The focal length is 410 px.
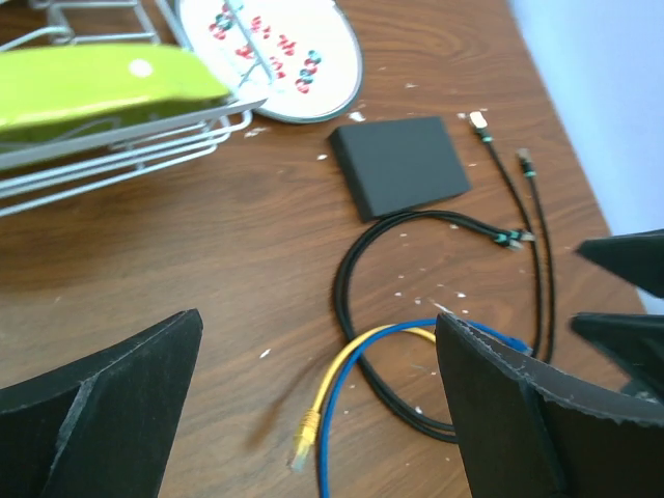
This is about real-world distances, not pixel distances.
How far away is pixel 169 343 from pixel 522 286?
48.9 centimetres

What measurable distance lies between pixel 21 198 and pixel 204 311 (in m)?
0.146

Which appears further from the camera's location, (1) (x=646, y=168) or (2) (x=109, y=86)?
(1) (x=646, y=168)

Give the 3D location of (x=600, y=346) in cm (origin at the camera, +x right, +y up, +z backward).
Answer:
(15.5, -5.5, -23.7)

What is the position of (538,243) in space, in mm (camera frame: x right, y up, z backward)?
(280, 13, -563)

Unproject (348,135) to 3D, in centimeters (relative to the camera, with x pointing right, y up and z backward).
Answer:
(0.9, 11.7, -40.6)

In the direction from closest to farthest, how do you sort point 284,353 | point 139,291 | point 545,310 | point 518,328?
point 139,291
point 284,353
point 518,328
point 545,310

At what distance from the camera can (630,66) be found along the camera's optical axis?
0.661m

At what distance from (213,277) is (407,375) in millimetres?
205

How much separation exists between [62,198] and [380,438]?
1.042 ft

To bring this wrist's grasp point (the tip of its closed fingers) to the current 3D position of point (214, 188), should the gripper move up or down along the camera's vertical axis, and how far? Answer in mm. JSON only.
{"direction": "up", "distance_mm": 79}

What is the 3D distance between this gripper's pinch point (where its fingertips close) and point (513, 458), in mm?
81

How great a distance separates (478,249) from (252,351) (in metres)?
0.306

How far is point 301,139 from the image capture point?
40.8 cm

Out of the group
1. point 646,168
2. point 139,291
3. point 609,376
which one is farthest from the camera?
point 646,168

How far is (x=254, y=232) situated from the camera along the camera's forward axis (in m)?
0.353

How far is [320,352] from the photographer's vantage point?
351mm

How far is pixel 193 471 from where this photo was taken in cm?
27.8

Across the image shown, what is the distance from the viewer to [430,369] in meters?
0.405

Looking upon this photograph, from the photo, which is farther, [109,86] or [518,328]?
[518,328]

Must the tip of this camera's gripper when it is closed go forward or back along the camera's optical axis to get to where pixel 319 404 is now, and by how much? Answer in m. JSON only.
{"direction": "forward", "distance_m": 0.154}

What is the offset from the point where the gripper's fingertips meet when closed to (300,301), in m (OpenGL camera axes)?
(-0.026, -0.019, -0.207)

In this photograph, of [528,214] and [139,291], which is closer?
[139,291]

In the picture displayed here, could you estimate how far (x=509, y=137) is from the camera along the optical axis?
0.605 meters

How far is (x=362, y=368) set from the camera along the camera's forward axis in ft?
1.185

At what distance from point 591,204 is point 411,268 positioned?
1.440ft

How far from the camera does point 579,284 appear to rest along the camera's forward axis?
0.586m
